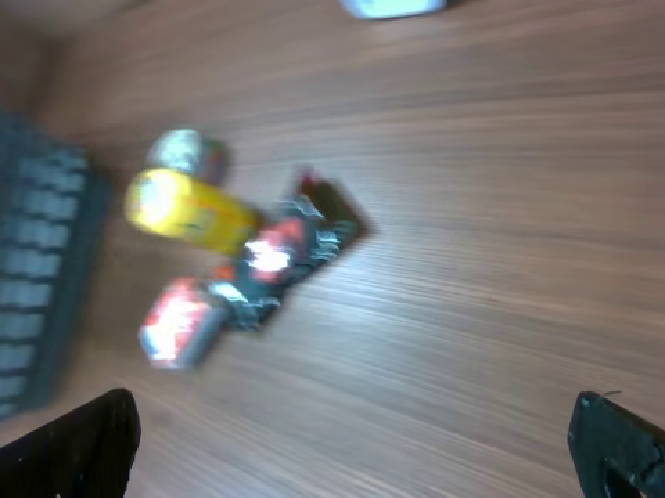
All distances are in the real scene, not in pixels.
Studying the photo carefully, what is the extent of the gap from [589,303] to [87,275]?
1.878 feet

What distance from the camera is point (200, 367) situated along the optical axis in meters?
0.432

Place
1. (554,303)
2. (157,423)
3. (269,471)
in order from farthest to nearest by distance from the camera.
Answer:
(157,423)
(269,471)
(554,303)

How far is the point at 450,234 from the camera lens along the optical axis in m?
0.321

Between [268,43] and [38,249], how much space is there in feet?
1.169

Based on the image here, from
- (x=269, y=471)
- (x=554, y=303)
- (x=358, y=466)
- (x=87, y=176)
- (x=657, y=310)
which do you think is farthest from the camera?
(x=87, y=176)

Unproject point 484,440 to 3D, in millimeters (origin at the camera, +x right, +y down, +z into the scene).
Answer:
(94, 119, 272)

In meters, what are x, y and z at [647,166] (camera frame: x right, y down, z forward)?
(0.190, -0.050, 0.259)

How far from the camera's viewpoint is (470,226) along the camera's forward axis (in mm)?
314

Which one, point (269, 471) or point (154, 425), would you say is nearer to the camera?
point (269, 471)

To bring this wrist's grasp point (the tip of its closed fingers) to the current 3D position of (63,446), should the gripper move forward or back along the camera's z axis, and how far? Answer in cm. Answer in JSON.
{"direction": "back", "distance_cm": 2.1}

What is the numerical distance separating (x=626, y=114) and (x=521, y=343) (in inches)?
6.31

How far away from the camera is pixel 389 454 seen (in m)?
0.304

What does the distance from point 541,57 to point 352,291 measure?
0.223 m

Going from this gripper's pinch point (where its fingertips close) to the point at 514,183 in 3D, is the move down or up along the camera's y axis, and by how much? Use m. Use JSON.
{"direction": "up", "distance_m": 0.080}

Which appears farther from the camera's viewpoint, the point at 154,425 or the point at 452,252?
the point at 154,425

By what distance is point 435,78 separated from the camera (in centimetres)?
36.4

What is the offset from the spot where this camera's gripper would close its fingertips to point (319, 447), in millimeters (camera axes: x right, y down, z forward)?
(-14, 114, 242)

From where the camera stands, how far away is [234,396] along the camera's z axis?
0.397 meters

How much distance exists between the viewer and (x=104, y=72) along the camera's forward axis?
0.735m

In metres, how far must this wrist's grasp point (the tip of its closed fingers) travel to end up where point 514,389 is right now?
0.212

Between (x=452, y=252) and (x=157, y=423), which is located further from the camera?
(x=157, y=423)

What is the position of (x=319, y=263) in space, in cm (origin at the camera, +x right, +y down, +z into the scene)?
(-1.0, 1.2, 37.6)

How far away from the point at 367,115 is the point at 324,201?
0.087 metres

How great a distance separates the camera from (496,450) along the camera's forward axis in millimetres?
267

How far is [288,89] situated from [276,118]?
33 mm

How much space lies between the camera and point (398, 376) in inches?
12.40
